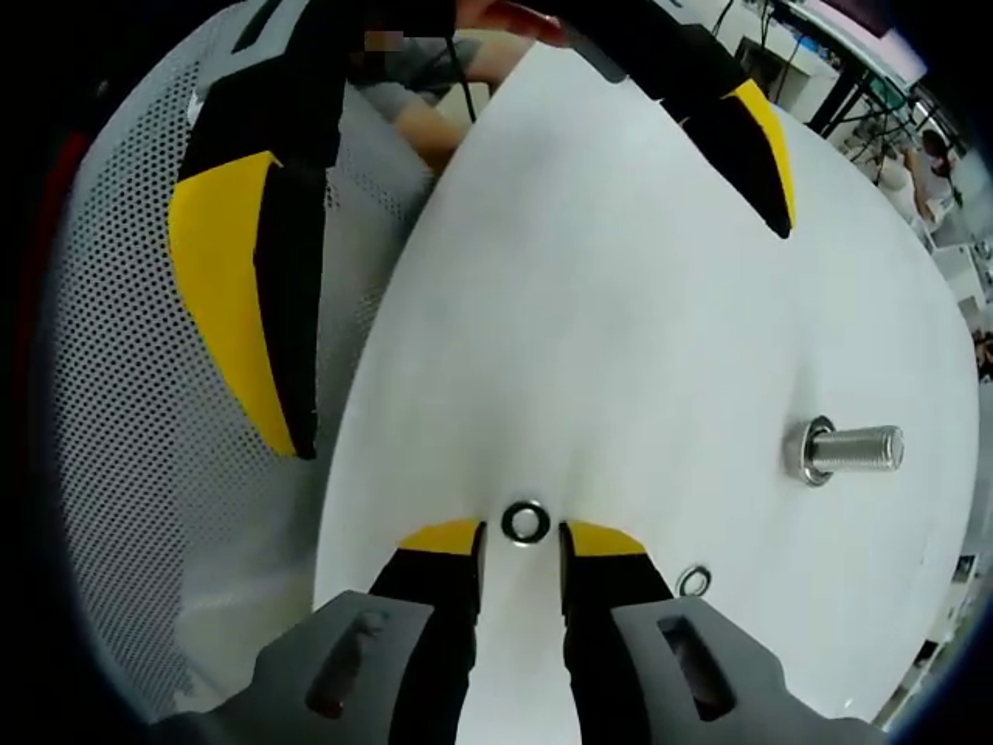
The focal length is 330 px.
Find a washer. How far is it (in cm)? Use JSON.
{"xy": [526, 522], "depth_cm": 12.3}
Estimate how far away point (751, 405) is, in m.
0.125
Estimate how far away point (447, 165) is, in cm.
16.2
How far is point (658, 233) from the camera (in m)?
0.143
